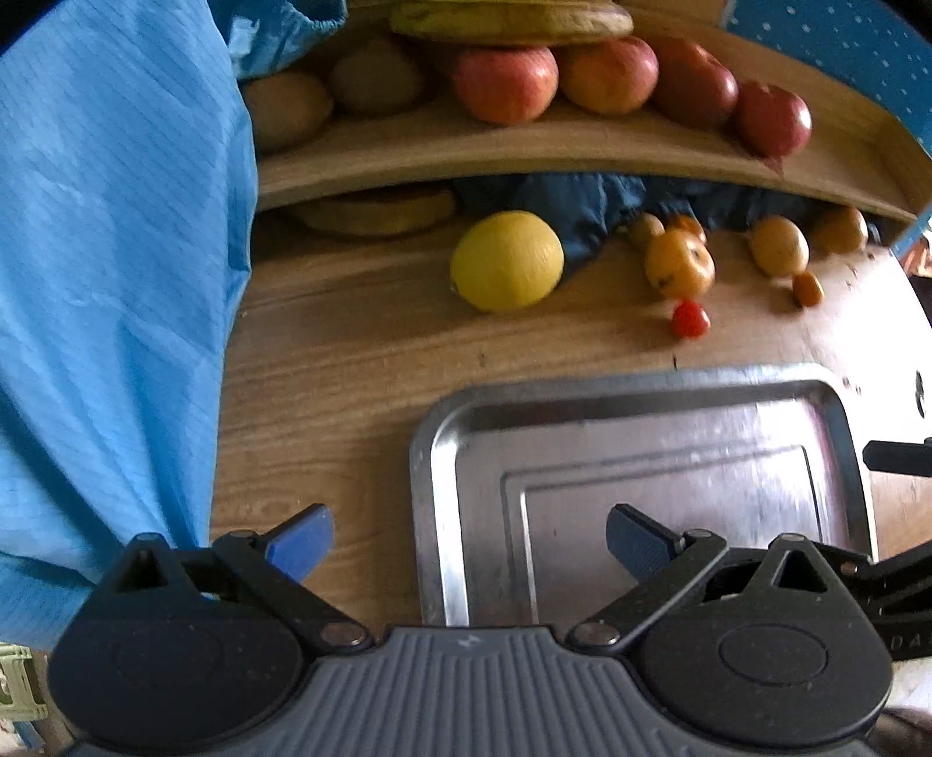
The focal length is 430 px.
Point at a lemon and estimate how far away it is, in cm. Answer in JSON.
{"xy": [506, 260], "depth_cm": 20.9}
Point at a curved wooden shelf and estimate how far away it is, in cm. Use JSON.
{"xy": [524, 151], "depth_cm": 21.6}
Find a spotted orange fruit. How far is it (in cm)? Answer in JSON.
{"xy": [678, 261], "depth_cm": 22.6}
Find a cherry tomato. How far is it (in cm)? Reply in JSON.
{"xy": [691, 319], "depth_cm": 23.4}
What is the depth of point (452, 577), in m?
0.183
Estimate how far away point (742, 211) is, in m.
0.273
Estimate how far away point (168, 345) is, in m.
0.167
